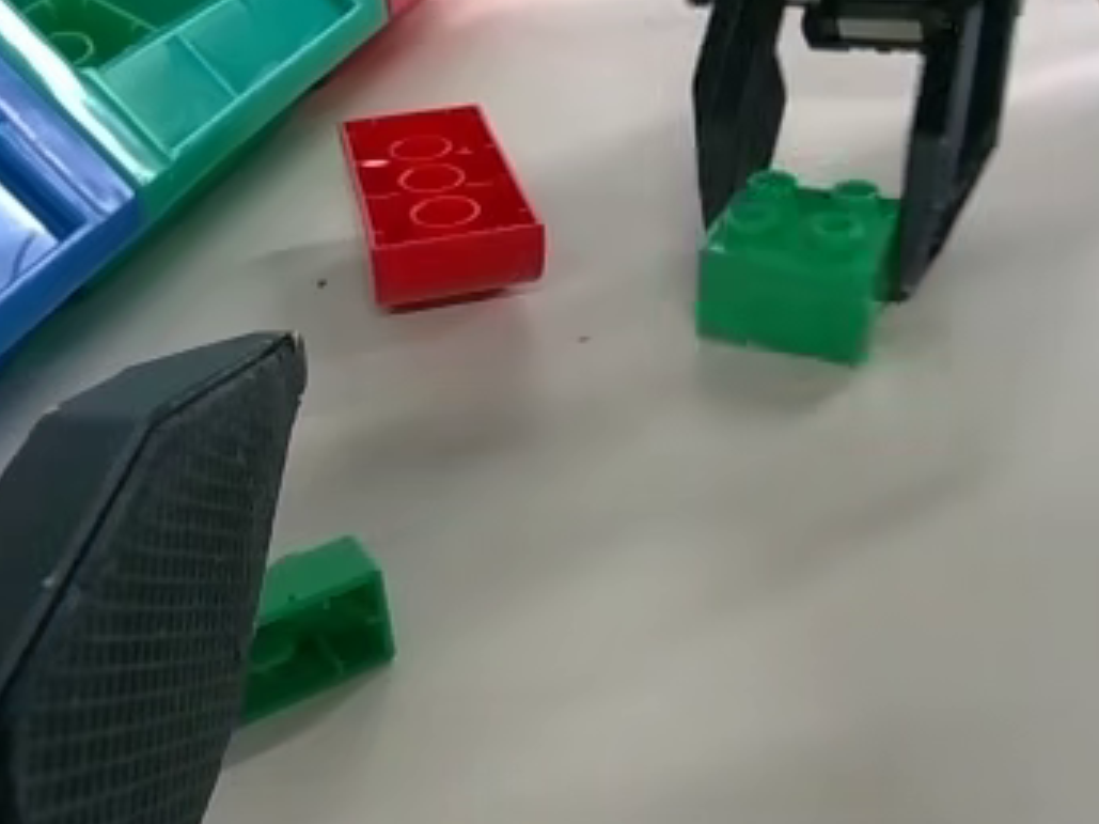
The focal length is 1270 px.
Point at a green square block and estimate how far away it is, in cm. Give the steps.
Pixel: (796, 254)
Endpoints: (703, 251), (887, 278)
Size in the image = sqrt((887 - 703)**2 + (278 - 251)**2) = 186 px
Physical size ~ 3.3 cm
Distance = focal length * physical size / size in the image = 1270 * 3.3 / 186 = 22.5 cm
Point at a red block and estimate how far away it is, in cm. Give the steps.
Pixel: (456, 235)
Endpoints: (366, 218), (520, 187)
Size in the image = sqrt((520 - 366)**2 + (218 - 187)**2) = 157 px
Physical size ~ 3.1 cm
Distance = focal length * physical size / size in the image = 1270 * 3.1 / 157 = 25.1 cm
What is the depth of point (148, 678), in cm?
7.0
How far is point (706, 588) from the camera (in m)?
0.180
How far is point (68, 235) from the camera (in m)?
0.206
